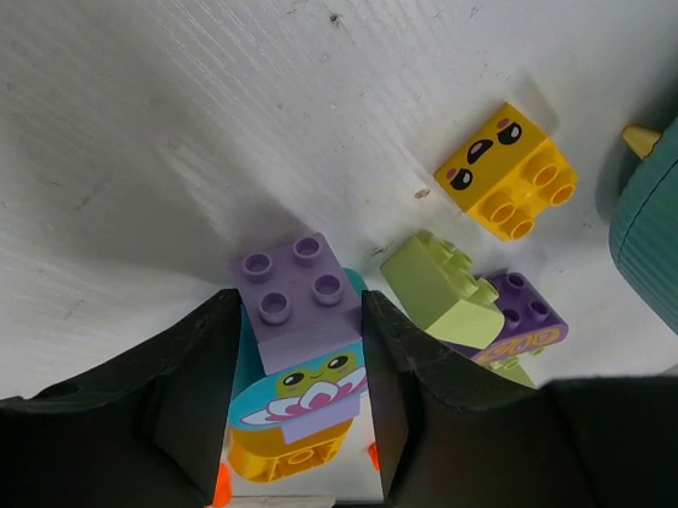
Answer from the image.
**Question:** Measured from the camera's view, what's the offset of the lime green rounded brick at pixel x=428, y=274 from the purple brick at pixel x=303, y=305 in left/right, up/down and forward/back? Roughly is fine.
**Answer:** Right: 43 mm, up: 7 mm, forward: 29 mm.

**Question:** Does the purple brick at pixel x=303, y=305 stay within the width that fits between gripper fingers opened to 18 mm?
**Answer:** No.

